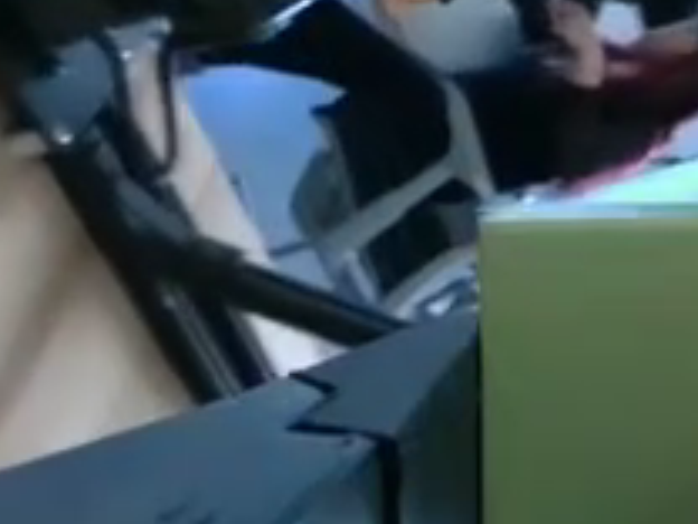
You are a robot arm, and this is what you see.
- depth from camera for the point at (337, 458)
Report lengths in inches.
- About 2.6 inches.
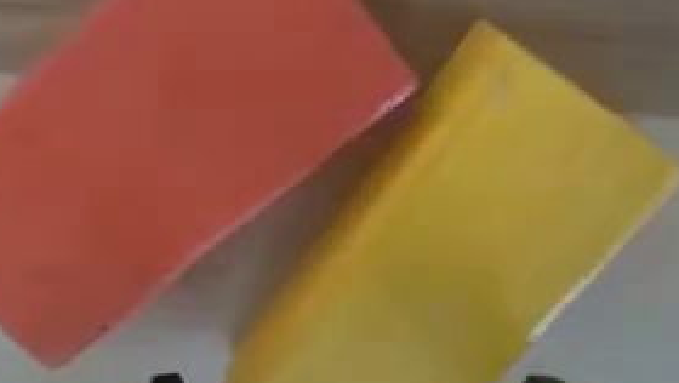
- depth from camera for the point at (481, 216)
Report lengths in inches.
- About 3.8 inches.
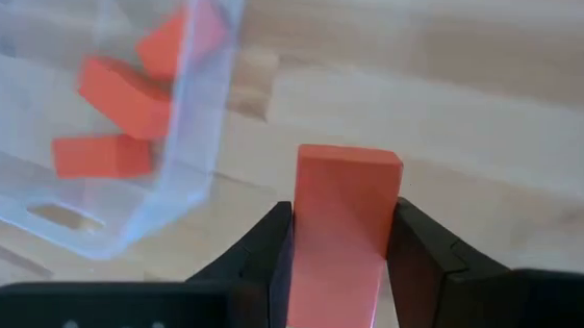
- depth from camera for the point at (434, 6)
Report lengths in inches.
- About 7.4 inches.
